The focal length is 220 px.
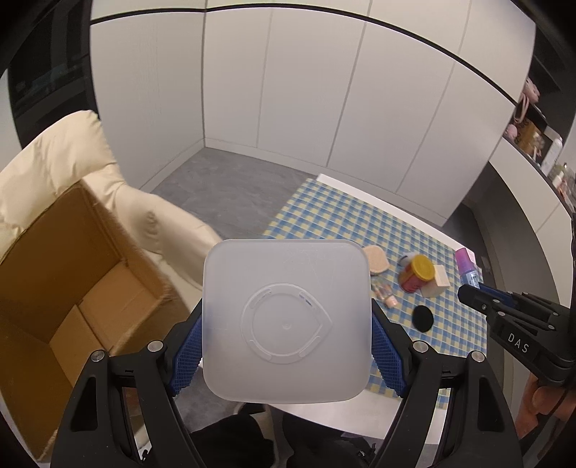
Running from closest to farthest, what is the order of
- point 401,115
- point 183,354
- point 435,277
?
point 183,354 → point 435,277 → point 401,115

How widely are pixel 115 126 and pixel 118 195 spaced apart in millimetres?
653

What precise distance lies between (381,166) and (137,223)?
1.229 metres

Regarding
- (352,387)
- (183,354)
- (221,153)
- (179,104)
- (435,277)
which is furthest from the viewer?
(221,153)

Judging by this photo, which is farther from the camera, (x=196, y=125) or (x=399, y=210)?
(x=196, y=125)

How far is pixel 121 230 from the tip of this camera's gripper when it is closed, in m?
0.190

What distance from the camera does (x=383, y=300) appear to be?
1.198ft

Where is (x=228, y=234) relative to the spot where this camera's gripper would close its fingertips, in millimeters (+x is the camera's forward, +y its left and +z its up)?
(865, 266, 74)

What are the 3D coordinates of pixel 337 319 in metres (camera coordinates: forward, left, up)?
(0.100, -0.025, -0.037)

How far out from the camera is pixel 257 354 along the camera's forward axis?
0.097 m

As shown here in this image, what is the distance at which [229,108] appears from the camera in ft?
3.838

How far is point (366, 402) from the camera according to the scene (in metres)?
0.258

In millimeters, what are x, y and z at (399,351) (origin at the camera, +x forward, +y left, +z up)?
(69, -43, -41)

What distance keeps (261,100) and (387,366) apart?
4.424 ft

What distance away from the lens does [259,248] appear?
0.109 meters

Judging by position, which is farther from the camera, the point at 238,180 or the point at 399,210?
the point at 238,180

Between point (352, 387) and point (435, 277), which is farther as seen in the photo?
point (435, 277)

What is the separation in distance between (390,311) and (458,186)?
3.858ft

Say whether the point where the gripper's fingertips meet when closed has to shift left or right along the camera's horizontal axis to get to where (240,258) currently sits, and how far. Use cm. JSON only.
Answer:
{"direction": "left", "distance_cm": 2.2}

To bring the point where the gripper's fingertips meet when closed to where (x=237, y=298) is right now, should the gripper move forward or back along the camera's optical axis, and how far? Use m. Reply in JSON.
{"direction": "back", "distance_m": 0.028}

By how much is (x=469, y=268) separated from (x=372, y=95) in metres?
1.072

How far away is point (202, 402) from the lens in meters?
0.560

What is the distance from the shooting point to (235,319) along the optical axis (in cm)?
10.0

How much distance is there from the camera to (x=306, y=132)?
1160mm

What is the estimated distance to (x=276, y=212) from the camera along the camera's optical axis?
1120 mm

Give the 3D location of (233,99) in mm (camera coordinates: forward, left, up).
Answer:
(1114, 321, 874)

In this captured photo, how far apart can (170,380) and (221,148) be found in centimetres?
160.1
